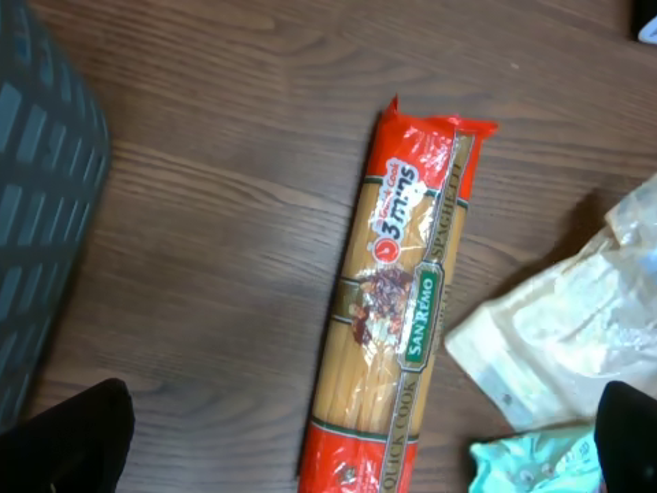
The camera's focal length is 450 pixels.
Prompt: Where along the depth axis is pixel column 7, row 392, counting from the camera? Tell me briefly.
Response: From the lens, pixel column 7, row 392 is about 25.9cm away.

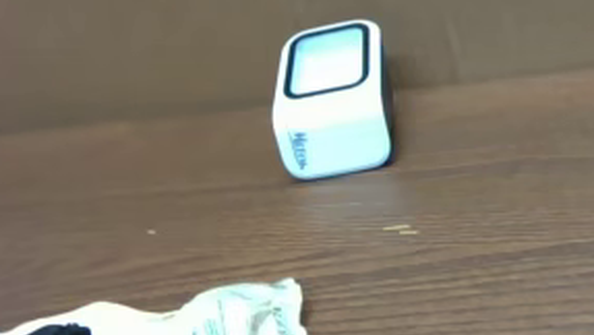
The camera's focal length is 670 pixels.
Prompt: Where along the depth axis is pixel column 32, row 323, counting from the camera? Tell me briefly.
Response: From the lens, pixel column 32, row 323 is about 49.5cm away.

